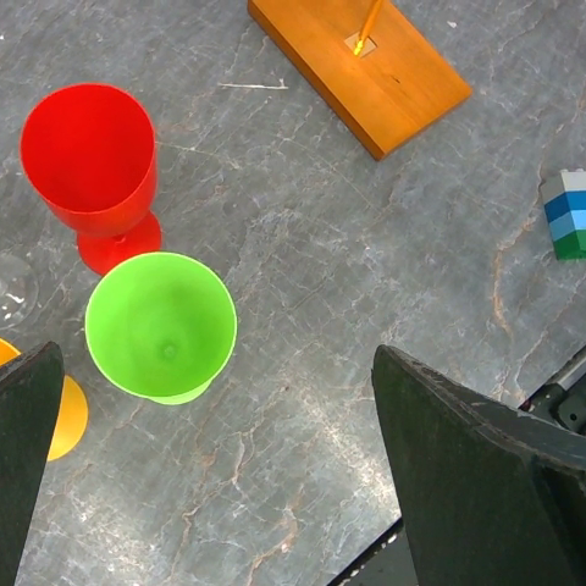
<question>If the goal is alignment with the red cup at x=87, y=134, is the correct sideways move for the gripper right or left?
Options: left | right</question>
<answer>left</answer>
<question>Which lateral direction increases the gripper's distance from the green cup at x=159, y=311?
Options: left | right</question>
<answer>right</answer>
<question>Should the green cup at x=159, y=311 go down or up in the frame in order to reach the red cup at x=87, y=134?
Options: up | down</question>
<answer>up</answer>
